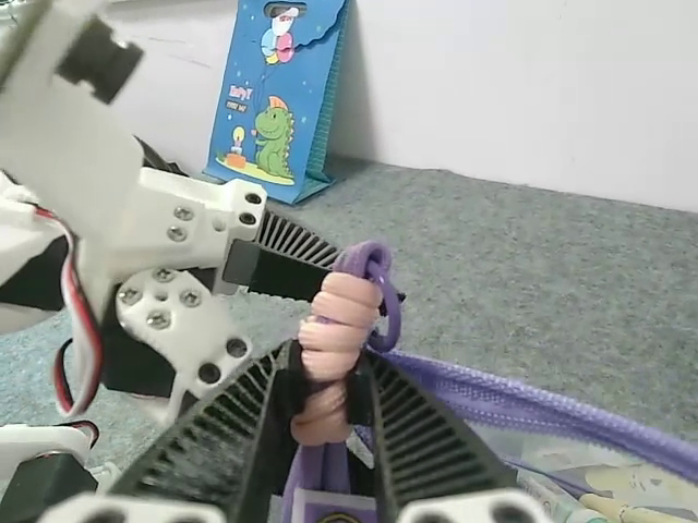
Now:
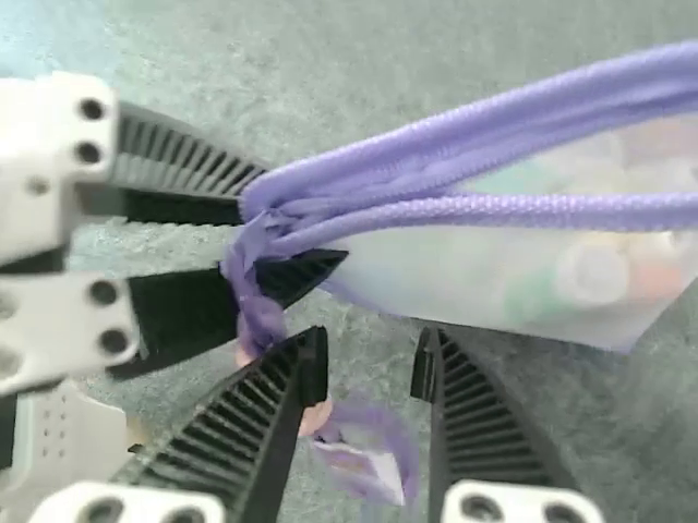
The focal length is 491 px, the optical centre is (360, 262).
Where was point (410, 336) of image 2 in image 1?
hidden
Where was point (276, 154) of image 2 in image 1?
hidden
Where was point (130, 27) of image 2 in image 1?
hidden
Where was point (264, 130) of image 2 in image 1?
hidden
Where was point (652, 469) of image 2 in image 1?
out of view
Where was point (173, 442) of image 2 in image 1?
on the gripper
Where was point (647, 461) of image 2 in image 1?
out of view
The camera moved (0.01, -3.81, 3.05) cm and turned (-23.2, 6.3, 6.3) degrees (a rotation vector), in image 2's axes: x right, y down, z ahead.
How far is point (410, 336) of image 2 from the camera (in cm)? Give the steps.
Match in image 1: hidden, so can't triangulate
Estimated depth ≈ 29.9 cm
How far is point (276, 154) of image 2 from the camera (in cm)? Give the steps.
Match in image 1: hidden, so can't triangulate
Estimated depth ≈ 39.1 cm
